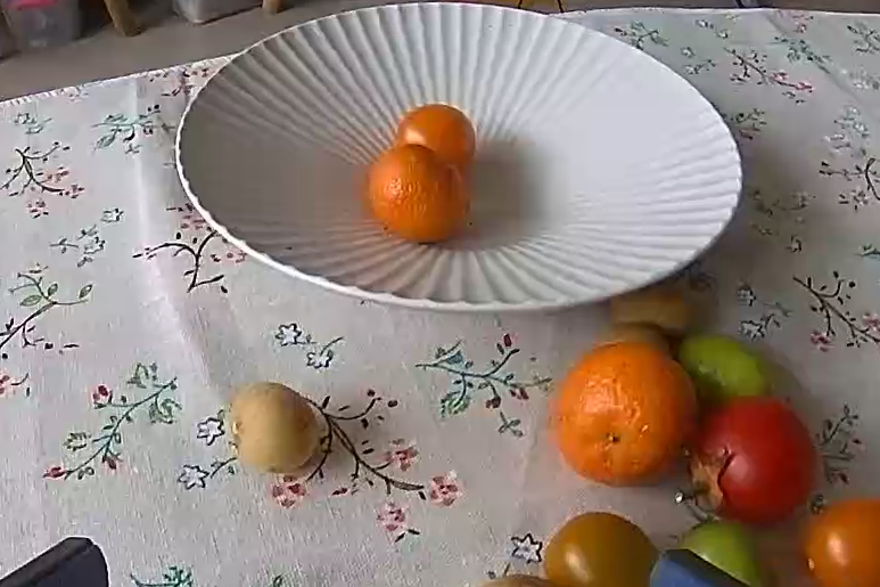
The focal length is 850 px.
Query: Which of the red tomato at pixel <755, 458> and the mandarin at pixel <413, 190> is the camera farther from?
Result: the mandarin
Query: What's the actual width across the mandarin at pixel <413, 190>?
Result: 3.5 centimetres
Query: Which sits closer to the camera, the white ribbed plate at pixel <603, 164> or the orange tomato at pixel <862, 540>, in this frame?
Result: the orange tomato
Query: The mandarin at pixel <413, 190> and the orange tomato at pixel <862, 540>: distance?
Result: 18.2 centimetres
